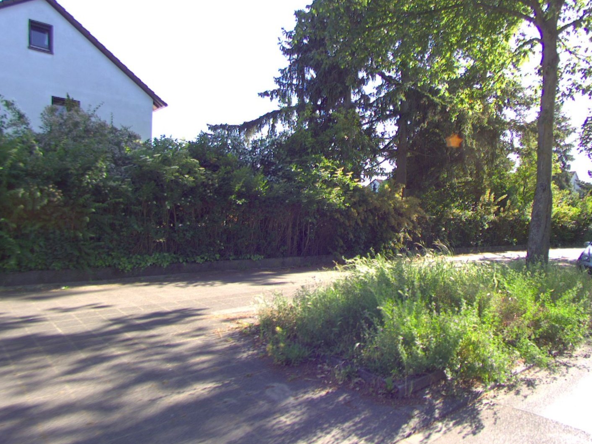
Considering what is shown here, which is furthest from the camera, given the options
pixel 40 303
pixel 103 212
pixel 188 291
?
pixel 103 212

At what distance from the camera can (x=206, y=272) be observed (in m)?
9.61

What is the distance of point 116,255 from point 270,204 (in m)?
4.09

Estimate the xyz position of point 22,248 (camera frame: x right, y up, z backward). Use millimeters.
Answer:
(-4845, -452, -7251)

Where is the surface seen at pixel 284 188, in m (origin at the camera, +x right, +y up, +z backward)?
(-0.32, 0.88, -11.35)

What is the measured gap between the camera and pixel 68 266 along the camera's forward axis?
7792 mm

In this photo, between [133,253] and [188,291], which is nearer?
[188,291]

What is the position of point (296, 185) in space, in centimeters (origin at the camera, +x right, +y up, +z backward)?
(1, 97, -1143)

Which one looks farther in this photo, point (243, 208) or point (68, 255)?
point (243, 208)

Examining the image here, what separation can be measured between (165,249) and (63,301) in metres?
3.21

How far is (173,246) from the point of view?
940 cm

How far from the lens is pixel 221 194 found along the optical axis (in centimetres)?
992

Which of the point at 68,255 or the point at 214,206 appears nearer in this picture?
the point at 68,255

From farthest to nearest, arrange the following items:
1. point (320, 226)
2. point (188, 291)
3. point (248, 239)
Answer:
point (320, 226) > point (248, 239) > point (188, 291)

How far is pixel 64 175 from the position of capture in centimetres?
786

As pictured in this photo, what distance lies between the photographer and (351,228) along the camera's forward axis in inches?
513

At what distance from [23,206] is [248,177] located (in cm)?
538

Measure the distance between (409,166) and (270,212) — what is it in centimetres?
1129

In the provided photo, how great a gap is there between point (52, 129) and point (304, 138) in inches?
255

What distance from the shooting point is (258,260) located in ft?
35.2

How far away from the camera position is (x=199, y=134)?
10413 mm

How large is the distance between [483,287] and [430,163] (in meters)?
17.6

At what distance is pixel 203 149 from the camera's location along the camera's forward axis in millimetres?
10857
